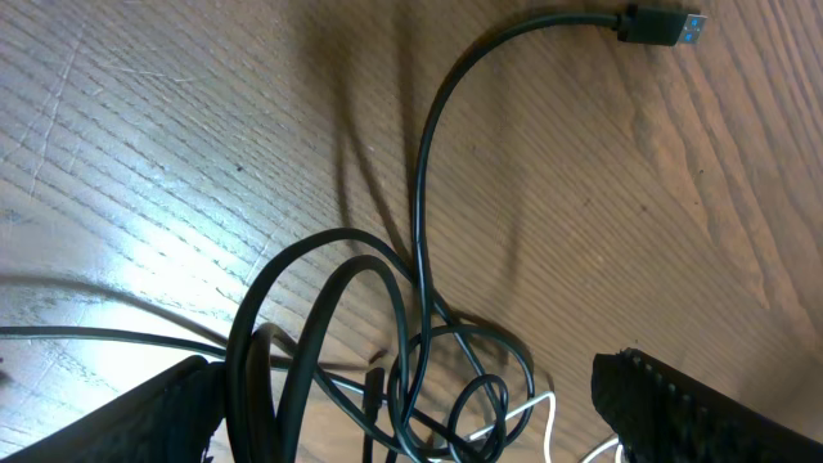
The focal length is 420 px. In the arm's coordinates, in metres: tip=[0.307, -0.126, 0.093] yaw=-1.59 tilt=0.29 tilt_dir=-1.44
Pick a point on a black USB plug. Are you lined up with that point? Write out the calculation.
Black USB plug: at (652, 26)
Spot straight below the gripper: (347, 218)
Offset right in the image ≈ 0.137 m
Offset up in the image ≈ 0.080 m
Image right, in the arm's axes = (cos(yaw), sin(yaw)) = (cos(-1.59), sin(-1.59)) = (-0.019, -1.000)
Image up, in the arm's axes = (-sin(yaw), cos(yaw)) = (1.000, -0.019)
Move = offset right × image right + offset up × image up = 0.137 × (-0.019, -1.000) + 0.080 × (1.000, -0.019) = (0.077, -0.139) m
Target = tip + move = (0.307, -0.126) + (0.077, -0.139) = (0.384, -0.265) m
Distance to move = √(0.077² + (-0.139)²) = 0.159 m
Lined up (within 0.02 m)? 0.159 ≥ 0.02, so no
